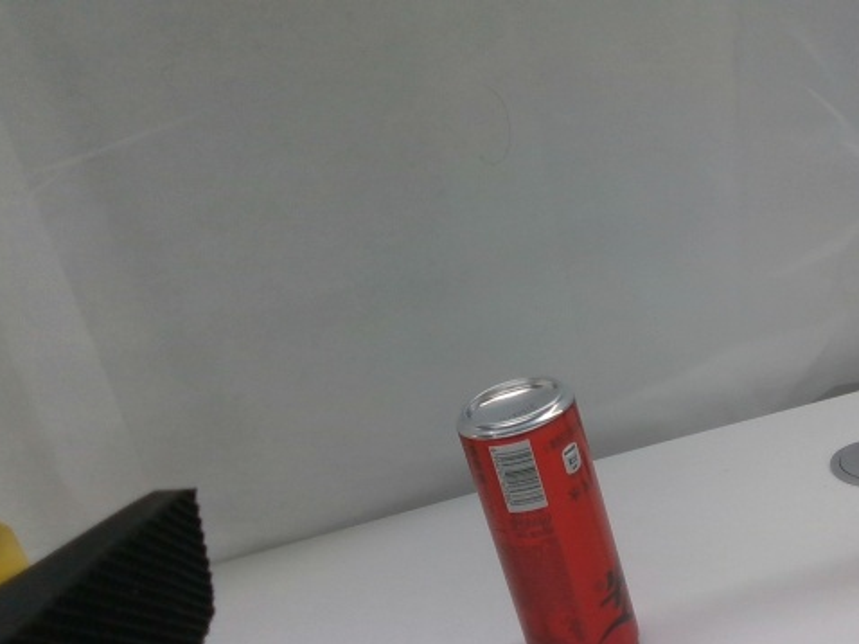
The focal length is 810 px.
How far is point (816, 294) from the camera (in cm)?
61.5
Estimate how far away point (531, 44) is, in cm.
54.1
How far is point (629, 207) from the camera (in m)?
0.580
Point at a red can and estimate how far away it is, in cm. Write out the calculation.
Pixel: (520, 423)
Edges: (493, 537), (603, 504)
Size in the image = √((603 - 493)² + (537 - 504)²) = 115 px
Real size ≈ 5.1 cm
Depth = focal length · real size / size in the image = 810 · 5.1 / 115 = 35.9 cm
